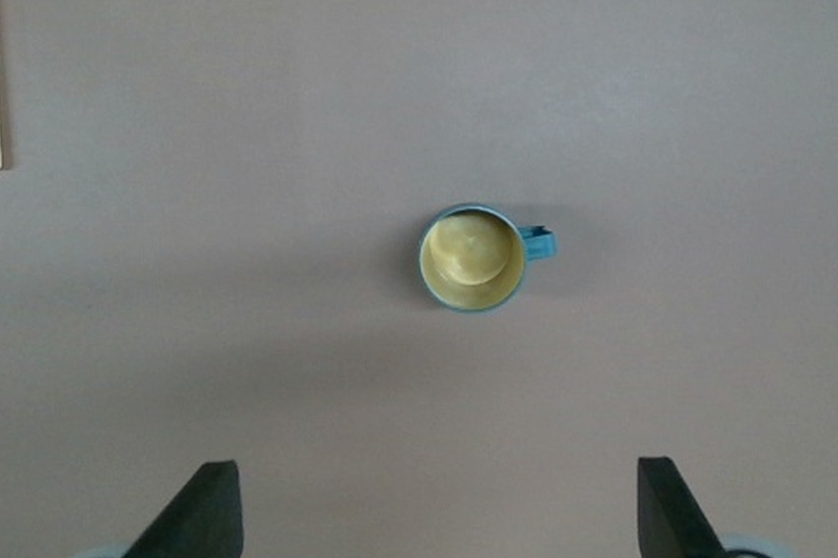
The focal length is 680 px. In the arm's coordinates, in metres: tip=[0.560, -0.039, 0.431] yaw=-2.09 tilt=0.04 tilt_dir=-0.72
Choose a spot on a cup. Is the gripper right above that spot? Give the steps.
Cup: pixel (473, 254)
Spot straight below the gripper: (463, 253)
Gap right in the image ≈ 0.009 m
Gap up in the image ≈ -0.002 m
Image right, in the arm's axes = (cos(yaw), sin(yaw)) = (cos(-2.09), sin(-2.09)) = (-0.496, -0.868)
Image up, in the arm's axes = (-sin(yaw), cos(yaw)) = (0.868, -0.496)
Move = gap right × image right + gap up × image up = 0.009 × (-0.496, -0.868) + (-0.002) × (0.868, -0.496) = (-0.006, -0.007) m
Goal = tip + move = (0.560, -0.039) + (-0.006, -0.007) = (0.554, -0.046) m
Length of the move = √((-0.006)² + (-0.007)²) = 0.009 m
Lined up (within 0.02 m)? 0.009 < 0.02, so yes
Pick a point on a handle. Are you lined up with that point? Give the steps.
Handle: pixel (539, 242)
Spot straight below the gripper: (463, 253)
Gap right in the image ≈ 0.064 m
Gap up in the image ≈ 0.013 m
Image right, in the arm's axes = (cos(yaw), sin(yaw)) = (cos(-2.09), sin(-2.09)) = (-0.496, -0.868)
Image up, in the arm's axes = (-sin(yaw), cos(yaw)) = (0.868, -0.496)
Move = gap right × image right + gap up × image up = 0.064 × (-0.496, -0.868) + 0.013 × (0.868, -0.496) = (-0.020, -0.062) m
Goal = tip + move = (0.560, -0.039) + (-0.020, -0.062) = (0.540, -0.101) m
Length of the move = √((-0.020)² + (-0.062)²) = 0.065 m
Lined up (within 0.02 m)? 0.065 ≥ 0.02, so no
